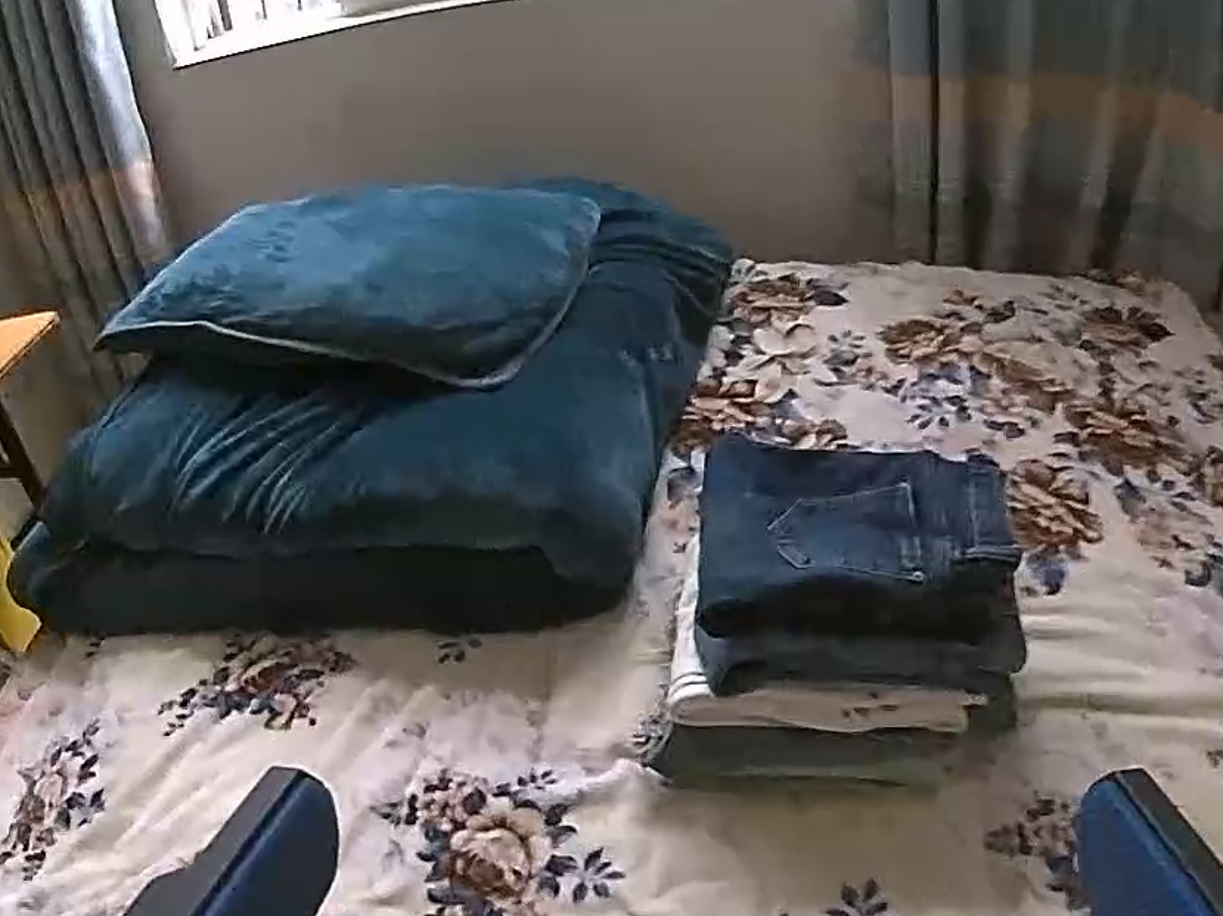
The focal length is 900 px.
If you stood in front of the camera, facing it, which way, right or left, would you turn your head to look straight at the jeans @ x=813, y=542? Left
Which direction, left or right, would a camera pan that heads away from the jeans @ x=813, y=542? Left
